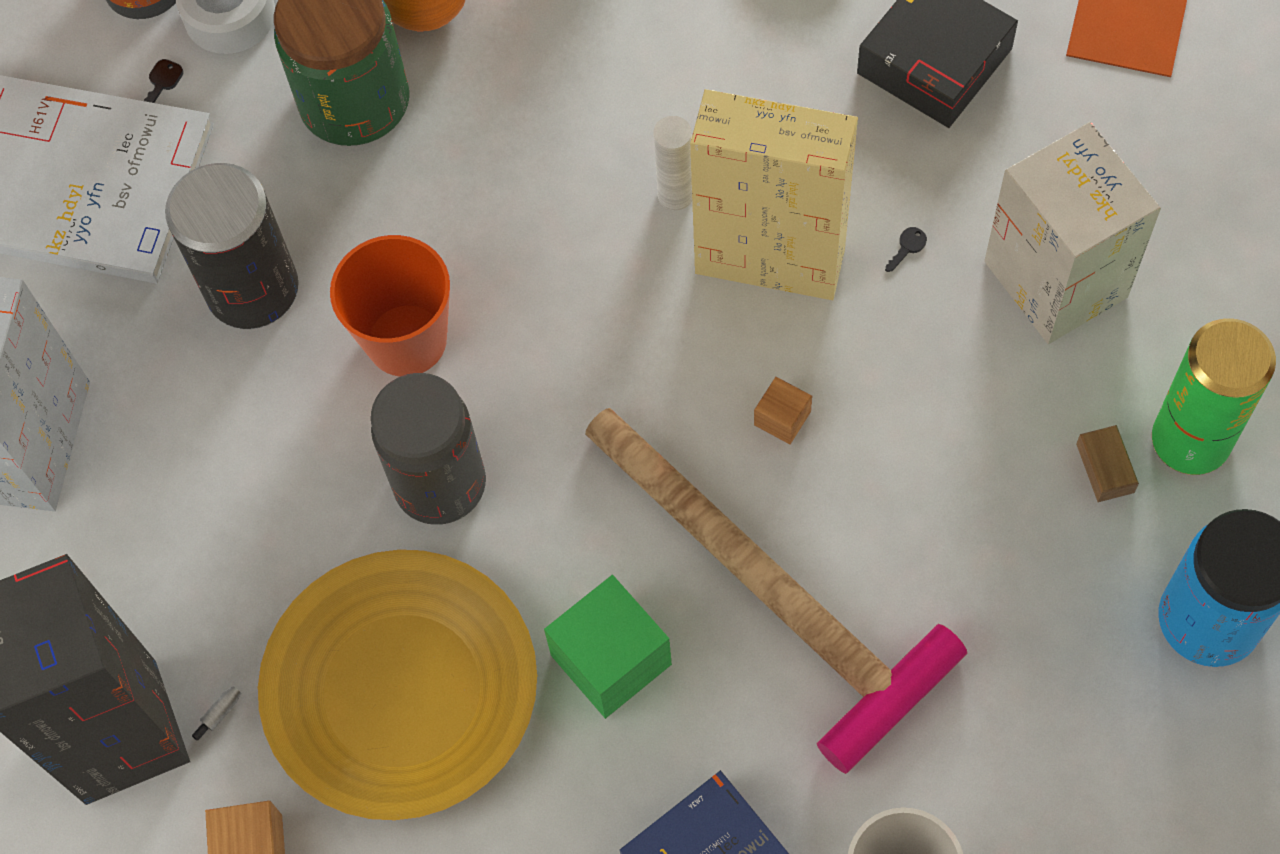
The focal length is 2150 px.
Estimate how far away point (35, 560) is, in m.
1.432
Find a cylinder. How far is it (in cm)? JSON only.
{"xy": [673, 162], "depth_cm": 145.7}
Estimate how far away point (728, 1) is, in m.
1.586
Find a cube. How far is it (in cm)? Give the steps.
Location: (608, 646)
Edge pixels: (575, 604), (643, 687)
Apparent size = sqrt((643 - 575)^2 + (687 - 604)^2) = 107 px
Real size ≈ 7.0 cm
Depth = focal length * real size / apparent size = 2150 * 7.0 / 107 = 140.7 cm
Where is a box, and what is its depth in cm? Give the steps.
Location: (771, 193)
Edge pixels: (692, 180), (848, 209)
Apparent size = sqrt((848 - 692)^2 + (209 - 180)^2) = 159 px
Real size ≈ 10.1 cm
Depth = focal length * real size / apparent size = 2150 * 10.1 / 159 = 136.6 cm
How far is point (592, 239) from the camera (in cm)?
151.2
